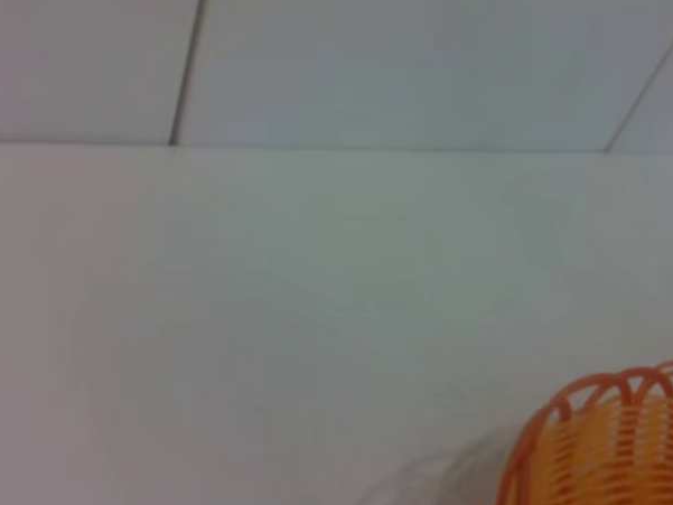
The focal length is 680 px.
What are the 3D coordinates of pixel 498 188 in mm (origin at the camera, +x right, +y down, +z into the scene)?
(112, -44, 473)

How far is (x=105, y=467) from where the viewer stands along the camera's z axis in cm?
21.6

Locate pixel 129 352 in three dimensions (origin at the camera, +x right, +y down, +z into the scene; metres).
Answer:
(-0.077, 0.037, 0.255)

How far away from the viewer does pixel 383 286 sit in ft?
1.114

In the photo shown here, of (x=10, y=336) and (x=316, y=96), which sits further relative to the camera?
(x=316, y=96)

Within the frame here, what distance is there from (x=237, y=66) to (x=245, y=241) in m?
0.097

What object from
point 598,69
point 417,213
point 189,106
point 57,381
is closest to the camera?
point 57,381

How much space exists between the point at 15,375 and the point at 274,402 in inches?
3.57

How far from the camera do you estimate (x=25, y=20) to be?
294 mm

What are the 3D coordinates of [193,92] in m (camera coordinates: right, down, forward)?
(-0.075, -0.084, 0.357)

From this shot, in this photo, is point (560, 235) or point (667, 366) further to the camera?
point (560, 235)

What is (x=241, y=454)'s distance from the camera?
23.6 centimetres

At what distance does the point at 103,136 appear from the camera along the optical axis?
351 mm

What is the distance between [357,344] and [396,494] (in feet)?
0.239

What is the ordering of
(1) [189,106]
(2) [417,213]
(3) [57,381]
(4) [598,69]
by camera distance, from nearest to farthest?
(3) [57,381] → (1) [189,106] → (2) [417,213] → (4) [598,69]

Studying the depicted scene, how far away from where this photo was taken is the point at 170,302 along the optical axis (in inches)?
11.10

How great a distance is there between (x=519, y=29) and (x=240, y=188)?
21.1 centimetres

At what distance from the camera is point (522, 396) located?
1.011 feet

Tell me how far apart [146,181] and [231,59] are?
0.077m

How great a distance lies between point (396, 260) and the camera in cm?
36.2

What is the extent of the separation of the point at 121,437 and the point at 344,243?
6.52 inches

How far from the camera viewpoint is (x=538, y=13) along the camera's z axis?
1.428ft

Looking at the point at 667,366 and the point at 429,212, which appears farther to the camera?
the point at 429,212
